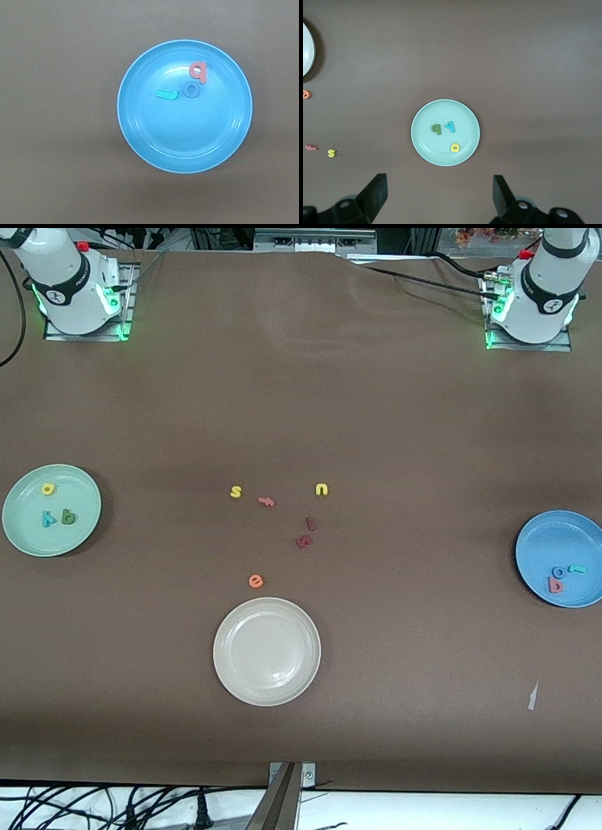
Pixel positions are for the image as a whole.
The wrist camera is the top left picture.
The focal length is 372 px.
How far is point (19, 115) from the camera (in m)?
0.566
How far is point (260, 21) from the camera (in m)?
0.547
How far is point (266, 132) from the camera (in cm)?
57.5
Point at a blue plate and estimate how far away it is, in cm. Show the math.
Pixel: (170, 141)
Opposite edges: (136, 58), (232, 154)
Span in the image = √((232 − 136)² + (154 − 58)²) = 136 px
Real span ≈ 19.9 cm
Depth = focal length × real span / span in the image = 372 × 19.9 / 136 = 54.4 cm
